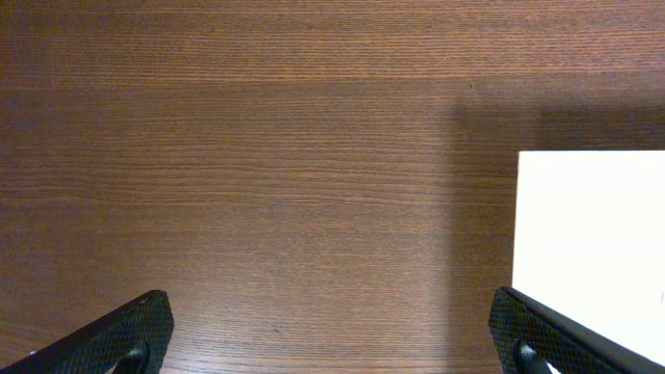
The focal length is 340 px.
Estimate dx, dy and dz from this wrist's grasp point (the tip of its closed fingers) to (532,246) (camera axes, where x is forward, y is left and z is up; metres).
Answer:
(0.143, -0.142, -0.008)

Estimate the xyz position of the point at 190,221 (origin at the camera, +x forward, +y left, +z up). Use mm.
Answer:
(302, 129, -30)

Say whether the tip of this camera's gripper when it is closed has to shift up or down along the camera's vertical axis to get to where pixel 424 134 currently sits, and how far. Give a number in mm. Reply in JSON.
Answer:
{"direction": "up", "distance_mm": 77}

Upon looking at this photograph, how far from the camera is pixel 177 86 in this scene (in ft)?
0.955

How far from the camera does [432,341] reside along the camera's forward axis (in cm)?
29.3

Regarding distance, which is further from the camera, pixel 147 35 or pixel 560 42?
pixel 147 35

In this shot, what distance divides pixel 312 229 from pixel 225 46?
0.172m

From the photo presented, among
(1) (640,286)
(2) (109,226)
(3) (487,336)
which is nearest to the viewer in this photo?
(1) (640,286)

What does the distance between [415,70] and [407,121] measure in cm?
4.1

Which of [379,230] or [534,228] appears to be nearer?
[534,228]

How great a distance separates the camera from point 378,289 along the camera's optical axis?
0.293 meters

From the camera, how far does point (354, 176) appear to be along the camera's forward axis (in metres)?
0.285

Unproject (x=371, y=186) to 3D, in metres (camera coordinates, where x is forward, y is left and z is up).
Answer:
(0.285, -0.031, 0.001)

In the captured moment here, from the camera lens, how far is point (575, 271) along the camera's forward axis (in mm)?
243

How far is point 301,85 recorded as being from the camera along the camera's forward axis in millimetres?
282

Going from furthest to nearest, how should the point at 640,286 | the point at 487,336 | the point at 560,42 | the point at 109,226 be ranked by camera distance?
the point at 109,226, the point at 487,336, the point at 560,42, the point at 640,286

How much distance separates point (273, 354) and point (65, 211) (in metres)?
0.235

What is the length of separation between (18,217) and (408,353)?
385 mm

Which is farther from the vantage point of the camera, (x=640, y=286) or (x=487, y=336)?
(x=487, y=336)

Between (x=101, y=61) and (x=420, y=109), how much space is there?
281 millimetres

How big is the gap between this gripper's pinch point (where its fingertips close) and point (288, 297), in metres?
0.219

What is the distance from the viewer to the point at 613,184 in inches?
9.06

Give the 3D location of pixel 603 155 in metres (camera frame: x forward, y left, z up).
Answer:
(0.222, -0.179, 0.022)

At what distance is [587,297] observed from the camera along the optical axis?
24.7 centimetres

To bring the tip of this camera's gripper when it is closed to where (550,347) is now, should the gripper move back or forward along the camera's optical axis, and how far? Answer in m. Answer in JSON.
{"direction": "back", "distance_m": 0.025}

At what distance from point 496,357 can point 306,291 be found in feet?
0.573

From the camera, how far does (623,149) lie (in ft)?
0.866
